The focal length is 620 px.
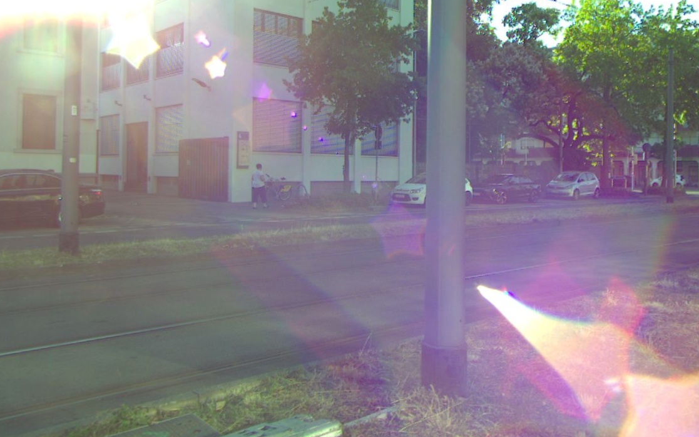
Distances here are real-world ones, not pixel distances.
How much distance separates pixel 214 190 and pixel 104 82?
14425 mm

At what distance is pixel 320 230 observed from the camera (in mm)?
12555

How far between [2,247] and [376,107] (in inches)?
699

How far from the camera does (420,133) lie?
12.0 feet

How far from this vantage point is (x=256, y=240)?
11.4m

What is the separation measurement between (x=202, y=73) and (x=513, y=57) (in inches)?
703

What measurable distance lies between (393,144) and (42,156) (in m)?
17.3

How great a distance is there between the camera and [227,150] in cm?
2570

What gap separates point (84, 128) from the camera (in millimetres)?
21701

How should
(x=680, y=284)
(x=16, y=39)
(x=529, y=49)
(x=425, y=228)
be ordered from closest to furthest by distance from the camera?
(x=425, y=228), (x=680, y=284), (x=16, y=39), (x=529, y=49)

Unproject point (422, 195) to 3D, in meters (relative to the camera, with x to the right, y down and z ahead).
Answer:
(0.44, -0.13, 3.68)

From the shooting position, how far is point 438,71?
3.56 m

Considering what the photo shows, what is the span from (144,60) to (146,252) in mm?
24696

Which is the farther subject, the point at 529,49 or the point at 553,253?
the point at 529,49

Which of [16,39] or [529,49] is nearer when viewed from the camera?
[16,39]

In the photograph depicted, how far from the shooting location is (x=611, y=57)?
35.0 metres

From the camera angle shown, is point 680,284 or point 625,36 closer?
point 680,284

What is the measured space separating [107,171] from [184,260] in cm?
2924

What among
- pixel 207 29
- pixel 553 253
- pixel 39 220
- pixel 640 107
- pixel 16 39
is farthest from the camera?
pixel 640 107

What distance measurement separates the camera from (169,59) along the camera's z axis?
29.9m

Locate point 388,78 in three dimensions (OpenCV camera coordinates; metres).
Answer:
(1.44, -4.94, 22.30)

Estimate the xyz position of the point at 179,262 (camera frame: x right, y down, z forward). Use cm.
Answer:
(-266, 65, 975)

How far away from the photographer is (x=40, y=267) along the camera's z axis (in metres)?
8.77
